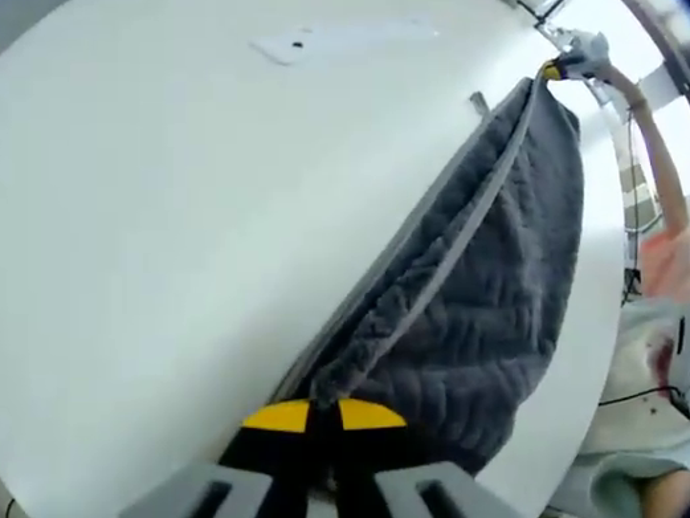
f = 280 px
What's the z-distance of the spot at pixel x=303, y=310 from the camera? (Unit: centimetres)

roughly 14.8 cm

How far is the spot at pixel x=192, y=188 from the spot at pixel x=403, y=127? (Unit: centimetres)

roughly 16.5 cm

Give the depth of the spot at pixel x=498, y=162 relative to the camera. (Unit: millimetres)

roughly 201 mm

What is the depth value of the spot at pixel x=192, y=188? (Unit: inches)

roughly 5.6 in

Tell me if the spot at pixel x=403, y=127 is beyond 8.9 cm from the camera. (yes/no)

yes

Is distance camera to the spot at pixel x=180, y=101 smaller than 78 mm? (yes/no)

no

